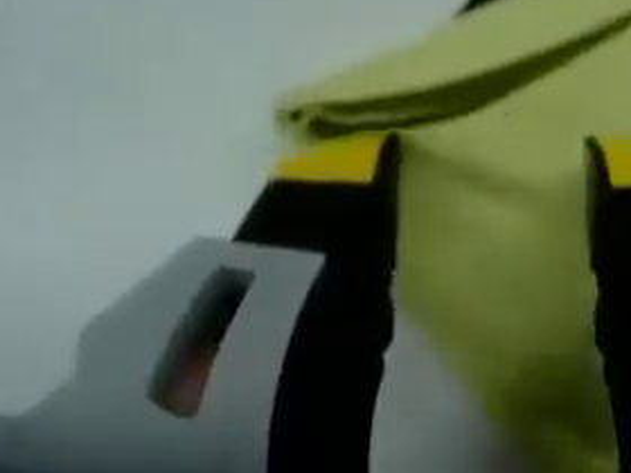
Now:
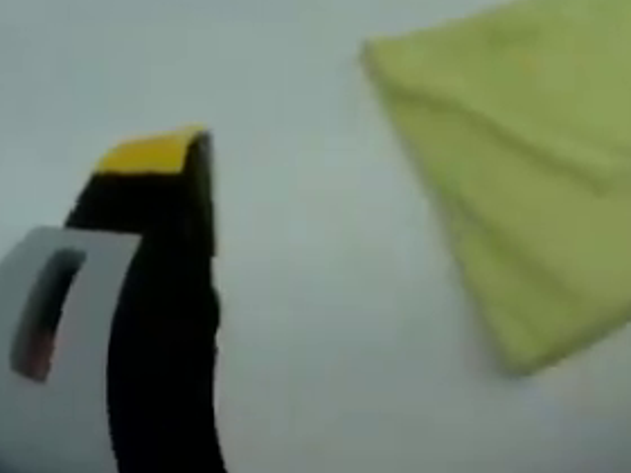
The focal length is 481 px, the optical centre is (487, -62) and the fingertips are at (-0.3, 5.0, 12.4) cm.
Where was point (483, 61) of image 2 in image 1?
[499, 9]
